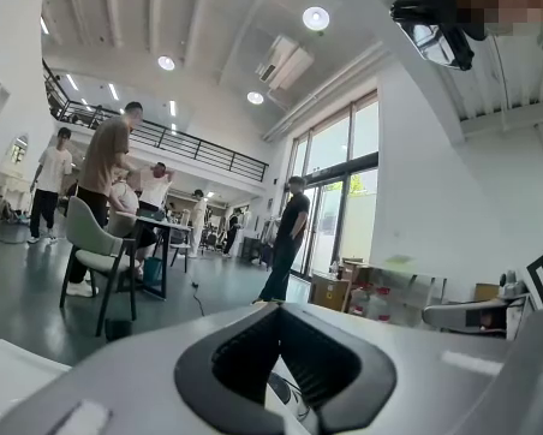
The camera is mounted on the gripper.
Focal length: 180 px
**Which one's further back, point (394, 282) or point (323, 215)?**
Point (323, 215).

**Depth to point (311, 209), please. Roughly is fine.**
About 4.5 m.

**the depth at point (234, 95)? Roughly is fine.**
About 6.3 m.

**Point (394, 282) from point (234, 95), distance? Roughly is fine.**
About 7.7 m.

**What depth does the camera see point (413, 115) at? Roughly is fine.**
About 2.2 m.

